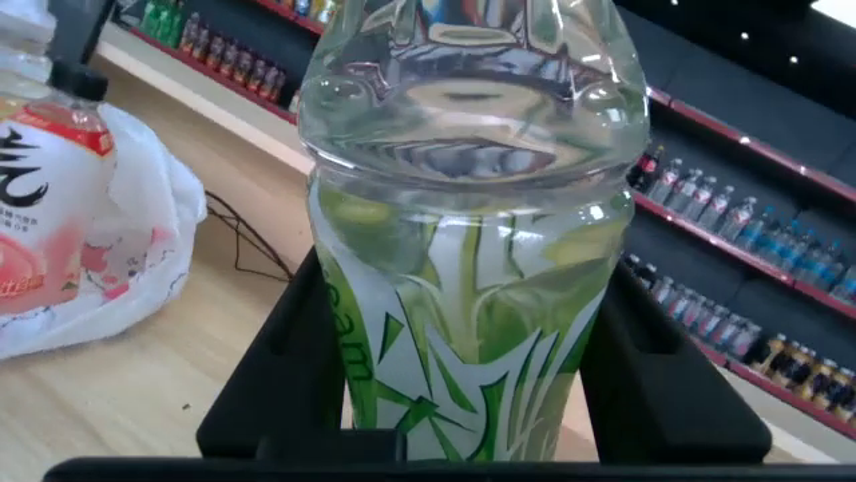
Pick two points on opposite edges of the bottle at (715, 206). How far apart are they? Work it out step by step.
Real size ~ 18.3 cm
Edge pixels: (705, 227), (727, 186)
Size in pixels = sqrt((727 - 705)**2 + (227 - 186)**2) = 47 px
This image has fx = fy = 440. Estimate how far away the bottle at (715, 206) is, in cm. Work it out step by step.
Depth = focal length * real size / size in pixels = 440 * 18.3 / 47 = 171.3 cm
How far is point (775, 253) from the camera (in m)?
1.739
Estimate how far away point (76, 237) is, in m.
0.336
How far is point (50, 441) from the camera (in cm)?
29.7
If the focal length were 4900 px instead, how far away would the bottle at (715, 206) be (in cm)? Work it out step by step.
Depth = focal length * real size / size in pixels = 4900 * 18.3 / 47 = 1907.9 cm
